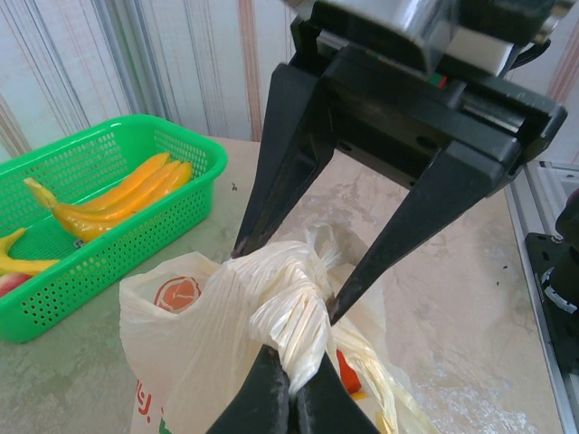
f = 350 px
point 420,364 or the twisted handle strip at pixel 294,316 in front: twisted handle strip at pixel 294,316
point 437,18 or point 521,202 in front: point 437,18
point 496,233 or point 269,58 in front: point 496,233
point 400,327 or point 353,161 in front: point 400,327
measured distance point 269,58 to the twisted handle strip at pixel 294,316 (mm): 662
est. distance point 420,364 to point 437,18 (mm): 367
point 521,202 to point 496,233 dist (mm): 96
